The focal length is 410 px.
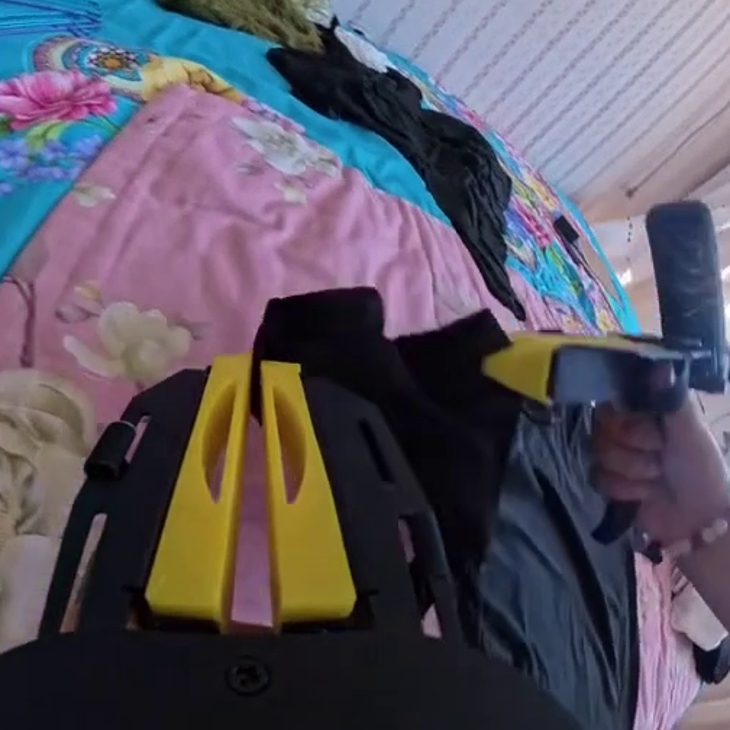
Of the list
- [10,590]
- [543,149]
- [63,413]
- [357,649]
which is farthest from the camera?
[543,149]

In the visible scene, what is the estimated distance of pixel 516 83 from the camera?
1.630 meters

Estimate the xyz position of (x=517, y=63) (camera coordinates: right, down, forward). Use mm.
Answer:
(787, -1348, 1543)

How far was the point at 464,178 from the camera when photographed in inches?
32.85

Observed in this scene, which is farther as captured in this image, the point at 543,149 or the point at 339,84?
the point at 543,149

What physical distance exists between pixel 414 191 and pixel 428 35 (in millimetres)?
1342

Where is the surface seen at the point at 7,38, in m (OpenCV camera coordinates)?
(-0.428, -0.437, 0.277)

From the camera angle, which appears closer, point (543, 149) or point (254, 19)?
point (254, 19)

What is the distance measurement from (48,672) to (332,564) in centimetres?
5.0

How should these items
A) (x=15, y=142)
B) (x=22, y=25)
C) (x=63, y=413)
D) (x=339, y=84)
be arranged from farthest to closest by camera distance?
(x=339, y=84), (x=22, y=25), (x=15, y=142), (x=63, y=413)

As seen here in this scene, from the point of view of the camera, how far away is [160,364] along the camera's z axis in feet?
0.823

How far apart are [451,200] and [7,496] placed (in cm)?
80.4

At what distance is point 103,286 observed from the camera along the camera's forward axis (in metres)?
0.246

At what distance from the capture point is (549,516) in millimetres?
495

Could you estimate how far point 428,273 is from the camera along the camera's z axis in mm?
543

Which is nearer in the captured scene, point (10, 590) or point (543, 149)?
point (10, 590)

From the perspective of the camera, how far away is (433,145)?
85.4 cm

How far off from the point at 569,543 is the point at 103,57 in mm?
905

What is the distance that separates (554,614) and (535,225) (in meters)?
1.060

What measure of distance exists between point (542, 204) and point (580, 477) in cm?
118.1

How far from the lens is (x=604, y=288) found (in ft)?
5.016

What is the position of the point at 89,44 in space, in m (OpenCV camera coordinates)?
(-0.350, -0.453, 0.363)

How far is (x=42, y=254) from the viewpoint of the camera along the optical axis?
225 mm
